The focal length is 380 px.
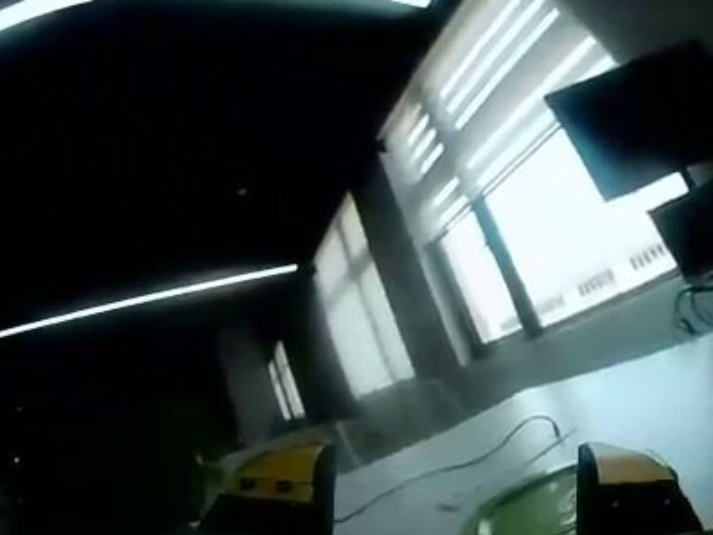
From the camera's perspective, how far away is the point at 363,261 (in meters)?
3.265

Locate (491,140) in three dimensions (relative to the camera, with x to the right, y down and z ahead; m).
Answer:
(0.671, -0.666, 1.805)

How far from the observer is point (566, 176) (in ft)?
4.765

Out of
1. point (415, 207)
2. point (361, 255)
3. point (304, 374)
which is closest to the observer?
point (415, 207)

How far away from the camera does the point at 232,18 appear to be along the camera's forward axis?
5.298ft

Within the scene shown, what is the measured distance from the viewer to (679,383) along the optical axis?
462mm

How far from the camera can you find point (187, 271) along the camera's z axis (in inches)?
142.12

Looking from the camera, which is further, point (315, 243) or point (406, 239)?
point (315, 243)

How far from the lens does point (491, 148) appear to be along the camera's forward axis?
1.813 meters

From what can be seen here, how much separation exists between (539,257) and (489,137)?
2.234ft

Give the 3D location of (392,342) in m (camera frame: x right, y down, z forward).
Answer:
(0.283, 0.599, 3.026)

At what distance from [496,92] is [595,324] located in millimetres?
1240

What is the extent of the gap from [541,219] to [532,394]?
0.897 meters

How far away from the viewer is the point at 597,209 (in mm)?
1347

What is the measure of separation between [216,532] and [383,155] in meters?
2.837

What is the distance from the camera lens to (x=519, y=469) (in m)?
0.490

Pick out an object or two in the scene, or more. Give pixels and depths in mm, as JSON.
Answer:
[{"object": "green container", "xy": [530, 532], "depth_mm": 195}, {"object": "dark monitor", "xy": [656, 112], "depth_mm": 742}]

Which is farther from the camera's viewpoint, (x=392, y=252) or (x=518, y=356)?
(x=392, y=252)
